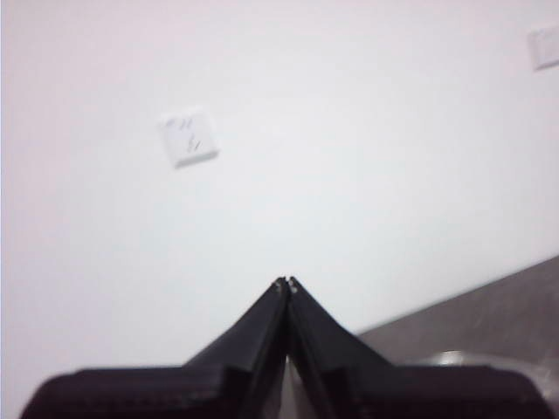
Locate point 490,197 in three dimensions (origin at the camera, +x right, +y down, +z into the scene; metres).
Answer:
(0.476, -0.029, 0.928)

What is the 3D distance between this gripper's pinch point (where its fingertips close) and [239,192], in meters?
0.688

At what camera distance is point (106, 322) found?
78.7 centimetres

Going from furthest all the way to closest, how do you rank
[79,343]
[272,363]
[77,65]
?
1. [79,343]
2. [77,65]
3. [272,363]

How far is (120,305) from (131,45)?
1.633ft

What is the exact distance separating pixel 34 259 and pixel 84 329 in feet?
0.537

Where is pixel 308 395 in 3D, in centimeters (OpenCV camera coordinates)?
(0.5, 4.1, 8.8)

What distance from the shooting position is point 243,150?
0.803 m

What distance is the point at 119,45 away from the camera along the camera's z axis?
0.735 metres

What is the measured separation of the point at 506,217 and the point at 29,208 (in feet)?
3.321

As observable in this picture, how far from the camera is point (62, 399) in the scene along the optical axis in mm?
53

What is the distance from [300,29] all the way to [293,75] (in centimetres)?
9.1

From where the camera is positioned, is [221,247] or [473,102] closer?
[221,247]

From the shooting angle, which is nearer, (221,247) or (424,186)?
(221,247)

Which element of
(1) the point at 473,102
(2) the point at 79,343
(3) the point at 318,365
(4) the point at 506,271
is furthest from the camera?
(4) the point at 506,271

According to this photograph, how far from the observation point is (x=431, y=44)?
33.63 inches

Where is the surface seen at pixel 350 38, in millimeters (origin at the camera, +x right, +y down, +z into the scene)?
(133, -353, 820)

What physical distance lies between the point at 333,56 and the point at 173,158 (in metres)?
0.385

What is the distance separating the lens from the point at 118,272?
2.554 feet

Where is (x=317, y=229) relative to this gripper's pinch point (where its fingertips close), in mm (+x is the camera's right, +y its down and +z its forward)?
(68, 15, 724)

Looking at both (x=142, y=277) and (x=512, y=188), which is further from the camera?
(x=512, y=188)

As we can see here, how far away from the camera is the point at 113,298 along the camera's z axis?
2.570 feet

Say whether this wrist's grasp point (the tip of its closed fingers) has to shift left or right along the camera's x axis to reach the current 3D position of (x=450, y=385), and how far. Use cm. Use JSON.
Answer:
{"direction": "right", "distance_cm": 2.3}

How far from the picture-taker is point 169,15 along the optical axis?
747 mm

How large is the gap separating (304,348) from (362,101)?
810 millimetres

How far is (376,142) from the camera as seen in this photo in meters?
0.858

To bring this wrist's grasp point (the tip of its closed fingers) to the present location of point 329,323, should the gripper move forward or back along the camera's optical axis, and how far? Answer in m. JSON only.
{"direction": "back", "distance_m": 0.034}
